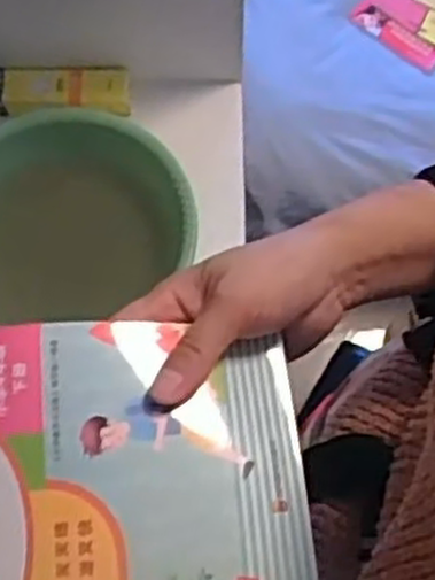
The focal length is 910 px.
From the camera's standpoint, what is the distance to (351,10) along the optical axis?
143.2 cm

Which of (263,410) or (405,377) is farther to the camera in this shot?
(405,377)

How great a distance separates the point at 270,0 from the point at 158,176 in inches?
20.68

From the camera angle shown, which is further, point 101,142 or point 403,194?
point 101,142

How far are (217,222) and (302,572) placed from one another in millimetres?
745

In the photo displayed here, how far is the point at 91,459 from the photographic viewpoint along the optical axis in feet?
1.30

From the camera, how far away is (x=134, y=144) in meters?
1.00

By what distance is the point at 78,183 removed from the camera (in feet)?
3.34

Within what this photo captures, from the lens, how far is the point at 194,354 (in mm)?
401

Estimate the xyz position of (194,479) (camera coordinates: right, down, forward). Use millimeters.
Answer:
(-10, 80, 397)

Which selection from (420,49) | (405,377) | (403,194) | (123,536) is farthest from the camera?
(420,49)

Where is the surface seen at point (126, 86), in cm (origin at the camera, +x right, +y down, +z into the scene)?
(-10.9, -24.3, 107.4)

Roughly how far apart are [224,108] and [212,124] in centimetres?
2.4

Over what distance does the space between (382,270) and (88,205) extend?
639 mm

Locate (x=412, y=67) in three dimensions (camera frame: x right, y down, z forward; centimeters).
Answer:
(31.1, -35.4, 141.4)

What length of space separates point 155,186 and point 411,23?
0.63 meters

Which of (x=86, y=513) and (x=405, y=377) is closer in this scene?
(x=86, y=513)

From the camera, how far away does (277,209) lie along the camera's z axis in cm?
141.2

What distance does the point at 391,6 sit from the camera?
143.3 centimetres

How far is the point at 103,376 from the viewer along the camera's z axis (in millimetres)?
405

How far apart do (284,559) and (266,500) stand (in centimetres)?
2.5

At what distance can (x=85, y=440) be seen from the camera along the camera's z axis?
1.305 feet

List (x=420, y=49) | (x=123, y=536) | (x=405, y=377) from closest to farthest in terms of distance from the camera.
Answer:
1. (x=123, y=536)
2. (x=405, y=377)
3. (x=420, y=49)
